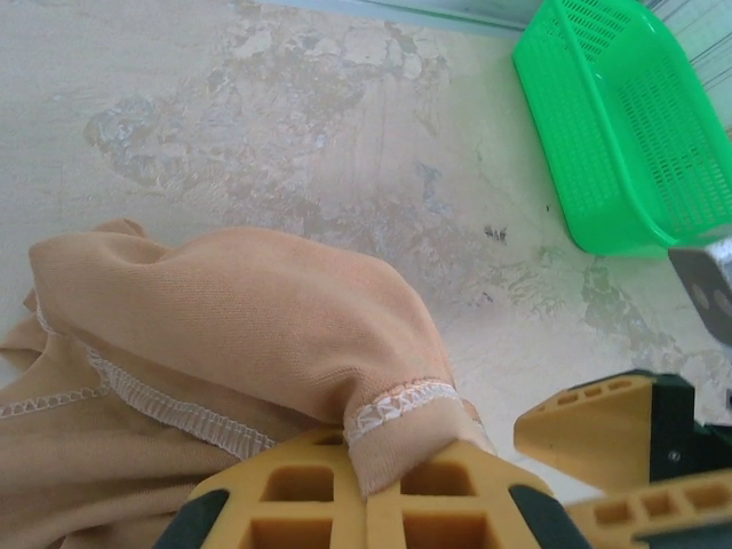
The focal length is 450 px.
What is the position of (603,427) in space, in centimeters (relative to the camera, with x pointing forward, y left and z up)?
(19.8, -10.8, -7.0)

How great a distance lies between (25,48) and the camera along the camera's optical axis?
30.1cm

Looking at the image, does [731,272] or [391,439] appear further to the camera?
[731,272]

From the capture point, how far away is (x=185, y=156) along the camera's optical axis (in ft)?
1.073

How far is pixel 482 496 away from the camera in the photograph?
6.1cm

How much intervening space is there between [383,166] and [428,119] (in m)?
0.095

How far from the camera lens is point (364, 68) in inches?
17.71

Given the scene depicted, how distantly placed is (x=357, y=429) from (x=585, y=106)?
0.495 meters

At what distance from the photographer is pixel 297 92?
398 millimetres

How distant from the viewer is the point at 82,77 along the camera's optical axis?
0.312m

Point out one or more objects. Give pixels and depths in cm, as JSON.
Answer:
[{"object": "t-shirt", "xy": [395, 428], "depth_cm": 6.9}, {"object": "green basket", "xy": [623, 126], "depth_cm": 64.1}]

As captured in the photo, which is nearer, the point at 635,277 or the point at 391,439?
the point at 391,439

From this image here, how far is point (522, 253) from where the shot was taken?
459 millimetres

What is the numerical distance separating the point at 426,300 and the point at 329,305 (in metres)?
0.301

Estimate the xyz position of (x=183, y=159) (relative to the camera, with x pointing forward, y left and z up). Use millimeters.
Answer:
(325, 130, 82)

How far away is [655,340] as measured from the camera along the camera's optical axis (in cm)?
51.3

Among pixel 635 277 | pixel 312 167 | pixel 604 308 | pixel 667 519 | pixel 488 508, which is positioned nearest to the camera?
pixel 488 508

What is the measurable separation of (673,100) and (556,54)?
0.233 metres
